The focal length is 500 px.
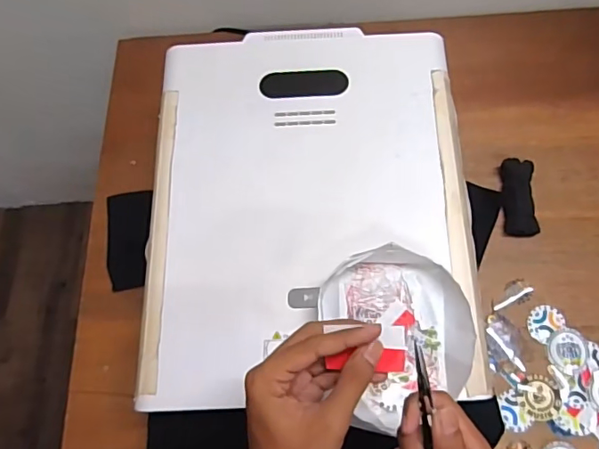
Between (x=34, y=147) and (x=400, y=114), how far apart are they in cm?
152.5

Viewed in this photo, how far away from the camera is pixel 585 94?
2.962 feet

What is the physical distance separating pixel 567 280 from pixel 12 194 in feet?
6.045

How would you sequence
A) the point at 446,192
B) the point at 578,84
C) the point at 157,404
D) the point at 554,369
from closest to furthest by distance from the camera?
the point at 157,404
the point at 446,192
the point at 554,369
the point at 578,84

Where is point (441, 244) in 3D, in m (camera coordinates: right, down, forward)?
(0.174, 0.025, 0.607)

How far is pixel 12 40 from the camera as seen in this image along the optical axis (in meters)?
1.639

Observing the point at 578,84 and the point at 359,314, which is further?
the point at 578,84

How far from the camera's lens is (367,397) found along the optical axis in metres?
0.542

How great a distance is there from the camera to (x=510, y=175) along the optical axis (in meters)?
0.800

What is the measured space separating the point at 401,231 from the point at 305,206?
0.413ft

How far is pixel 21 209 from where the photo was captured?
1.797m

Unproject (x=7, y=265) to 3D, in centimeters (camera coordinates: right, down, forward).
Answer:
(-97.6, 13.9, 173.0)

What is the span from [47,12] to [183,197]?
4.315ft

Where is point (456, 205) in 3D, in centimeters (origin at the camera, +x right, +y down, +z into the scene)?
(19.9, -2.4, 62.9)

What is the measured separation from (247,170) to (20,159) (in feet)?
4.774

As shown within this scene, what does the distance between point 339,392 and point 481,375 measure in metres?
0.280

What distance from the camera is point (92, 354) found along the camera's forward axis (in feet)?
2.466

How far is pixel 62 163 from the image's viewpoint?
1827 mm

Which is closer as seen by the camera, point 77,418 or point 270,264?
point 270,264

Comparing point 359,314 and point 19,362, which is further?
point 19,362

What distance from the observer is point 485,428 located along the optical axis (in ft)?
2.002

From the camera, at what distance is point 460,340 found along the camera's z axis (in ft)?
1.757

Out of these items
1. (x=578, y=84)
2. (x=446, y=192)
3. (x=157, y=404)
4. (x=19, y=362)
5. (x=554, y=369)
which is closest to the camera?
(x=157, y=404)
